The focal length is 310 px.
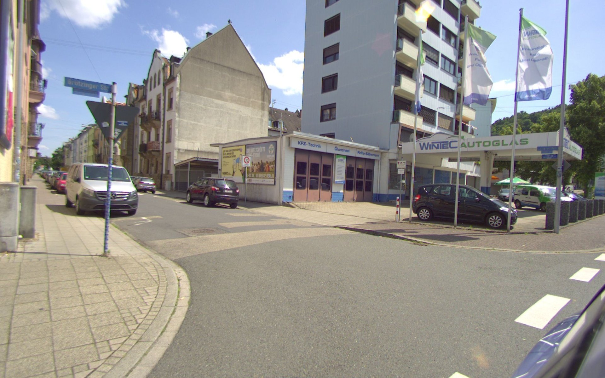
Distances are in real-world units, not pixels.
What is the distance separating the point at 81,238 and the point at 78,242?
42 centimetres

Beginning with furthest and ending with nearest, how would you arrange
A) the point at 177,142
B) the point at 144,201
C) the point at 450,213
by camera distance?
the point at 177,142 → the point at 144,201 → the point at 450,213

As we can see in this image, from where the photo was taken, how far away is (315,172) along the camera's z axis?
23.4 metres

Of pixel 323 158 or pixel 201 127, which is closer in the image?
pixel 323 158

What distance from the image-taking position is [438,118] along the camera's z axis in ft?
94.6

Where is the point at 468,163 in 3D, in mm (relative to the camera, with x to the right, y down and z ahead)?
(17280, -2167, 31887)

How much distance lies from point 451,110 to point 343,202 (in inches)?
684

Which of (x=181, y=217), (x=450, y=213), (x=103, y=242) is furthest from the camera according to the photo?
(x=450, y=213)

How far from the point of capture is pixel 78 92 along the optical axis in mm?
5280

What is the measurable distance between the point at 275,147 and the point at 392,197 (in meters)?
10.7

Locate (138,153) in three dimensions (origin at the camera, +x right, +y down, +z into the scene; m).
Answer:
(-20.85, -3.95, 40.82)

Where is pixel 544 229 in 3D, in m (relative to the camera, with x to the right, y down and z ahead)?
(8.88, 1.54, 11.31)

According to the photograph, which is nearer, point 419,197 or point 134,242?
point 134,242

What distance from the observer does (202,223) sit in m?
10.1

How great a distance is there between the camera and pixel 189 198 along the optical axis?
1872cm

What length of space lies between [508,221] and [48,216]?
52.1 feet

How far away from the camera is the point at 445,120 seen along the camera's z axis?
29.9m

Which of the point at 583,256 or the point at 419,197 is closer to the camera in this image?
the point at 583,256

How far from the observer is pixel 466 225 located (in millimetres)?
11820

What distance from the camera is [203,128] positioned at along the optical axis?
35.4 m

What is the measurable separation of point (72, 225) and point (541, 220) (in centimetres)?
1800

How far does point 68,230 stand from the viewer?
25.2 ft

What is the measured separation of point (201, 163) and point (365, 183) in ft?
59.1
